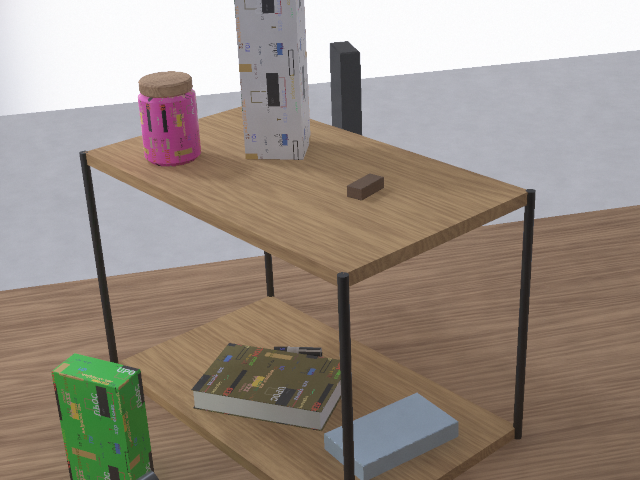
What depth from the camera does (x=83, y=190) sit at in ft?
13.999

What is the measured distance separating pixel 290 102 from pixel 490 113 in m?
3.927

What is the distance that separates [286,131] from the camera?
46.93 inches

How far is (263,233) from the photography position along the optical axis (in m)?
1.021

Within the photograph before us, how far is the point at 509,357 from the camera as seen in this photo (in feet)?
4.577

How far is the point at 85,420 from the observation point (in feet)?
3.612

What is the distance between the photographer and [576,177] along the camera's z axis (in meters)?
4.189

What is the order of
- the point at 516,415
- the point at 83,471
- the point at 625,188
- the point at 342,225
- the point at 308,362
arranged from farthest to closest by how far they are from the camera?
the point at 625,188
the point at 308,362
the point at 516,415
the point at 83,471
the point at 342,225

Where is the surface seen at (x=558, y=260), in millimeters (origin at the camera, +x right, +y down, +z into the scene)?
(390, 33, 1655)

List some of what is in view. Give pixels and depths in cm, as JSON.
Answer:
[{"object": "book", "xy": [271, 386], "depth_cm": 127.4}, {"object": "box", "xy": [394, 435], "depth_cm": 118.1}]

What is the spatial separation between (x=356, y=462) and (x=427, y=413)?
0.124m

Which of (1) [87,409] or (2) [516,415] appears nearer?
(1) [87,409]

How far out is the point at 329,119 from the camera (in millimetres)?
4989

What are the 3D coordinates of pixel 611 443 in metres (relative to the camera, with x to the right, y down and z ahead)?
(0.349, 0.244, 1.214)

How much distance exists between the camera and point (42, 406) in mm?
1331

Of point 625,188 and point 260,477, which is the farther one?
point 625,188

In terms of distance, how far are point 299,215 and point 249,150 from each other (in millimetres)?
182

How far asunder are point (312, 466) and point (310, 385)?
0.129 m
